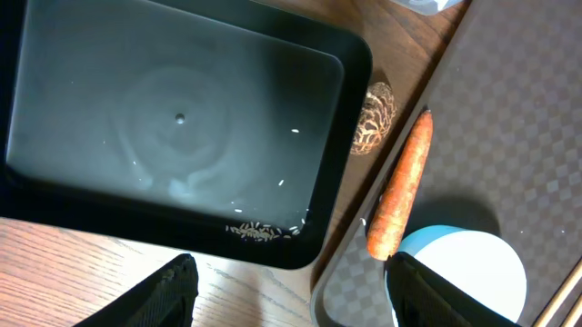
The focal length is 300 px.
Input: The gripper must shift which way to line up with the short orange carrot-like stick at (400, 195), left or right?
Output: right
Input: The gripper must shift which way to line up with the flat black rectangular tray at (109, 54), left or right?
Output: left
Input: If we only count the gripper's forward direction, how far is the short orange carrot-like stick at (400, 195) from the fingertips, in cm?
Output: 14.6 cm
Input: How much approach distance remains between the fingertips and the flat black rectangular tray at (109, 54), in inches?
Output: 6.8 in
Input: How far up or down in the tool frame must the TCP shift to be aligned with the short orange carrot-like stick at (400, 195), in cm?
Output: 6.4 cm down
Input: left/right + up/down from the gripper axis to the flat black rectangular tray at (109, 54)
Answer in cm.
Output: 14.4 cm left, 4.8 cm up
